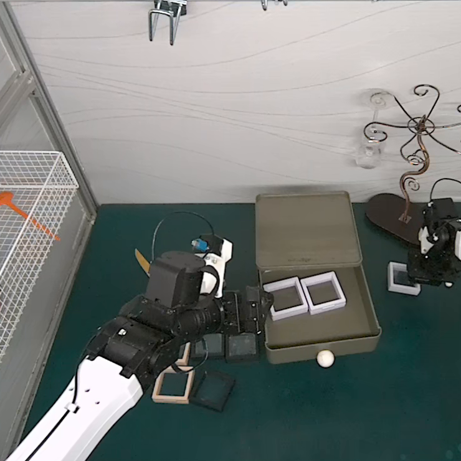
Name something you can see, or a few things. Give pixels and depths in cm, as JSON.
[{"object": "orange plastic spoon", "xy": [3, 199], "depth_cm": 79.9}, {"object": "brown metal jewelry stand", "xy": [402, 217], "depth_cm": 118.7}, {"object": "clear wine glass", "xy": [376, 101], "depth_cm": 97.4}]
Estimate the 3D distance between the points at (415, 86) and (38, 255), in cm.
81.5
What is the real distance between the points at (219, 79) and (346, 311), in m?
0.564
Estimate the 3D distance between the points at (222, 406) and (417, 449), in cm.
37.4
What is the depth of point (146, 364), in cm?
50.4
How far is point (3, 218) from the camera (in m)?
0.777
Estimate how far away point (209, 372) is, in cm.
92.2
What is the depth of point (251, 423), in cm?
87.8
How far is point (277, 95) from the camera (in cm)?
99.6
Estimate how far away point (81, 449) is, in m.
0.456
